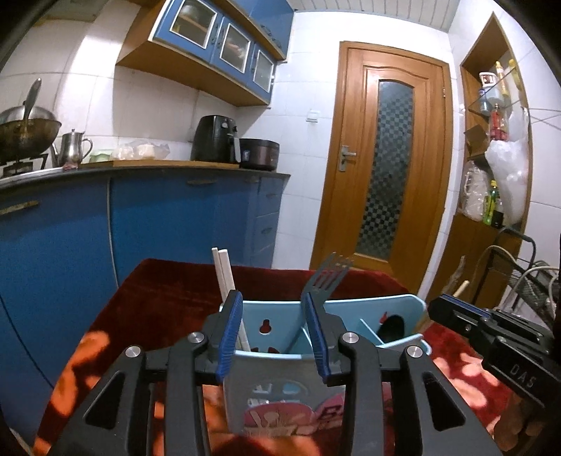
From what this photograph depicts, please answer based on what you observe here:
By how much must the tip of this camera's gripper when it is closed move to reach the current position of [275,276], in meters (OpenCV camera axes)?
(-0.001, 0.037, 0.295)

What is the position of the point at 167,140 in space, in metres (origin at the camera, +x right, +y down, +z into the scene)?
(-0.623, -0.577, 1.043)

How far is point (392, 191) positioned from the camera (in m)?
1.265

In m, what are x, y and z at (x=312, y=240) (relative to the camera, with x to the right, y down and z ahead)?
(0.265, 0.002, 1.561)

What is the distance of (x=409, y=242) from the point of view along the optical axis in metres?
1.281

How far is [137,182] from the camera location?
0.501 metres

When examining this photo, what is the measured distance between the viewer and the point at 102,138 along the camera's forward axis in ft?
2.202

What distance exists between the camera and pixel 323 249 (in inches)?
60.49

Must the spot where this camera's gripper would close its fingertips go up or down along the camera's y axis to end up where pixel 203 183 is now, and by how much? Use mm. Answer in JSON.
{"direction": "up", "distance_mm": 246}

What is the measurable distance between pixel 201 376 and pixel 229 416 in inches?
4.33

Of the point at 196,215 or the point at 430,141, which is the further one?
the point at 430,141

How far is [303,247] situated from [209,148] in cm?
95.6

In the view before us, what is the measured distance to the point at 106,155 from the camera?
2.070 feet

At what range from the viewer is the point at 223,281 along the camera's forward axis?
0.145m

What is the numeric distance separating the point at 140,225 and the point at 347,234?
1271 millimetres

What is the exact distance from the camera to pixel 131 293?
0.282 meters

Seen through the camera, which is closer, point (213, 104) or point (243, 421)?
point (243, 421)

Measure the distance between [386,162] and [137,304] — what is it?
4.839 ft

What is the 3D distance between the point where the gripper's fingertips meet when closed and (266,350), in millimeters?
75

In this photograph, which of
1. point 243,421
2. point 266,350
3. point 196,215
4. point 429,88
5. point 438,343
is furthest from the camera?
point 429,88

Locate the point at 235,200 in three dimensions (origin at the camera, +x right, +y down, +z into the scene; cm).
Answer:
(-19.0, -18.6, 100.7)

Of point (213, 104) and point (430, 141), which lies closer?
point (430, 141)

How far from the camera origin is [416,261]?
1.277 meters

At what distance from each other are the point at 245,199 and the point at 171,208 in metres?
0.487

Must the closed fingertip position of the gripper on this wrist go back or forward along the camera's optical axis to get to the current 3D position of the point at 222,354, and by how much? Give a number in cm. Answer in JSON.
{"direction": "back", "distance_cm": 5.9}

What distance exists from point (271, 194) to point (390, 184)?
799 mm

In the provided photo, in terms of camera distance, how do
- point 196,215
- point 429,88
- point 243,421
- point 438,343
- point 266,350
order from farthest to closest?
1. point 429,88
2. point 196,215
3. point 438,343
4. point 266,350
5. point 243,421
